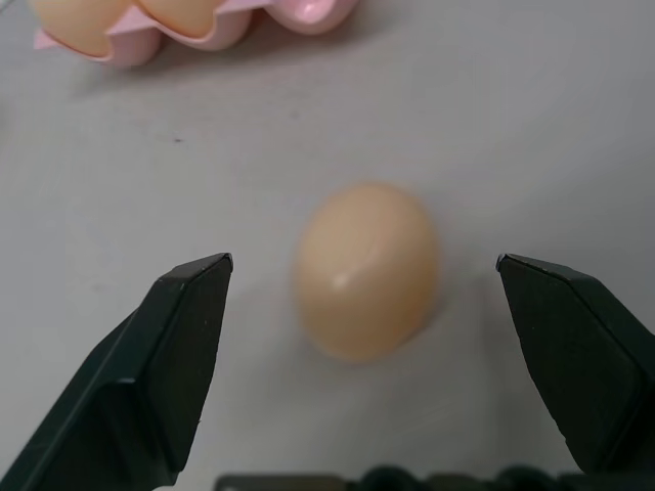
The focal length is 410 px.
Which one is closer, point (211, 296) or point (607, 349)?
point (607, 349)

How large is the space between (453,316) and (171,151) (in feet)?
0.41

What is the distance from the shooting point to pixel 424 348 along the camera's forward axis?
108mm

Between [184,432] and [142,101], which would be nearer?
[184,432]

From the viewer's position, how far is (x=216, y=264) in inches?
3.68

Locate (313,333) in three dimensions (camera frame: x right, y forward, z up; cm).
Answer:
(-0.4, 10.2, -2.2)

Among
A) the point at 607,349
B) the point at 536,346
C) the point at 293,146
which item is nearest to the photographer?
the point at 607,349

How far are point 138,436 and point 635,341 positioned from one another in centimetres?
8.0

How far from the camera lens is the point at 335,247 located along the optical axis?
3.76 inches

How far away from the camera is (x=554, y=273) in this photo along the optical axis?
8.1 centimetres

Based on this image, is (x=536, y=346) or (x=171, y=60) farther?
(x=171, y=60)

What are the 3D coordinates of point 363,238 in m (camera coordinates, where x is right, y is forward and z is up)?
(0.008, 0.095, 0.002)

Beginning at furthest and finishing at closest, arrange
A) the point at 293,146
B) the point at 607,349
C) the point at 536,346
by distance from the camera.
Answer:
the point at 293,146 > the point at 536,346 > the point at 607,349

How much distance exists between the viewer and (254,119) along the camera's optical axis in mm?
159

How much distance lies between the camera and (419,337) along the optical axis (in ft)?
0.36

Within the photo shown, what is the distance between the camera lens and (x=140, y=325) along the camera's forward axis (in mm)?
66

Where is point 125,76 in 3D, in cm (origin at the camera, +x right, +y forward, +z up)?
(-9.2, 18.2, 7.9)

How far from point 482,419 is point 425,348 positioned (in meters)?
0.02

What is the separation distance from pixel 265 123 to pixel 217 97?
1.06 inches

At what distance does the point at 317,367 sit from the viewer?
4.17 inches

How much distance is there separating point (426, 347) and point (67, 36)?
0.18m

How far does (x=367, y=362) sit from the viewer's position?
10.8 centimetres

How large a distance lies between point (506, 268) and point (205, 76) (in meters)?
0.14
